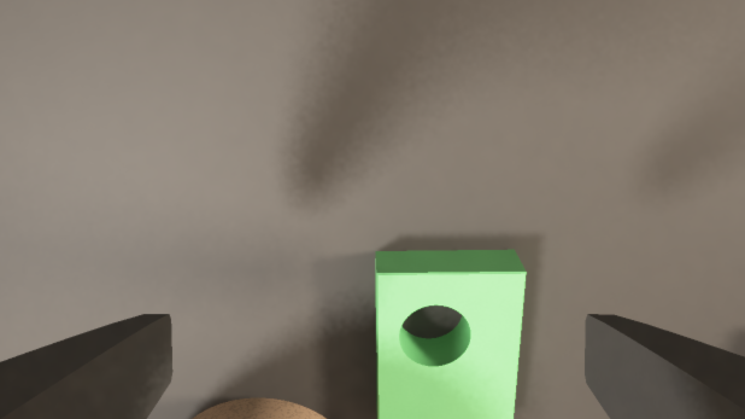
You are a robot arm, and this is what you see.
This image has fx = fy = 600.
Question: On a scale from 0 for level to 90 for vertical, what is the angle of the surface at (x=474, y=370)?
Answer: About 0°.

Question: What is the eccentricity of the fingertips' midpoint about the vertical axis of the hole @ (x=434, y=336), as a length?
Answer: About 3.1 cm.

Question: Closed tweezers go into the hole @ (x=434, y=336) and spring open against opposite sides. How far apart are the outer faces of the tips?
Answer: About 2.3 cm.

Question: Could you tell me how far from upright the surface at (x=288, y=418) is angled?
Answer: About 12°.

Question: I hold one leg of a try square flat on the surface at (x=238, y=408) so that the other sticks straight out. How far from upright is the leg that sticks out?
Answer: About 77°.

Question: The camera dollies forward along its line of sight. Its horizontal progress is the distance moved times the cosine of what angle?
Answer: About 67°.

